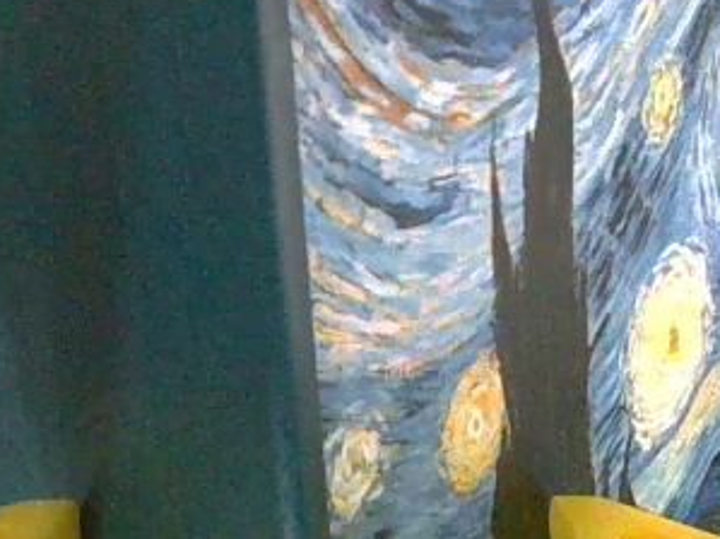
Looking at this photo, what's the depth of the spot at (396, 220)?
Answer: Maybe 2.6 inches.
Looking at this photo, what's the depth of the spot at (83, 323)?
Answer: Maybe 3.0 inches.
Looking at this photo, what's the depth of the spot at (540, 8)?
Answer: Maybe 3.0 inches.
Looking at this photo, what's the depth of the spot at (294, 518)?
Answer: Maybe 2.6 inches.
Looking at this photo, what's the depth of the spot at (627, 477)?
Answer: Maybe 4.2 inches.
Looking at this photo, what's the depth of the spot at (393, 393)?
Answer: Maybe 2.8 inches.
